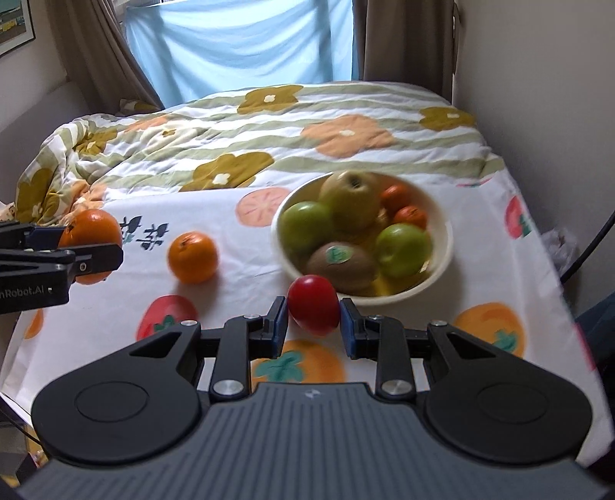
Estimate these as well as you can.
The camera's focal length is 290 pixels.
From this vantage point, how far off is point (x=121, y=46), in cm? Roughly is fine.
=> 109 cm
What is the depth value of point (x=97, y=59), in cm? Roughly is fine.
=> 109 cm
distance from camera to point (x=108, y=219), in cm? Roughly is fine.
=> 16 cm
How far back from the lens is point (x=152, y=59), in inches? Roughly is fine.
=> 50 in
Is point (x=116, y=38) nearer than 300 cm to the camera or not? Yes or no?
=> yes
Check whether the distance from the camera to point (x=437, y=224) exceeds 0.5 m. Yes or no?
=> no
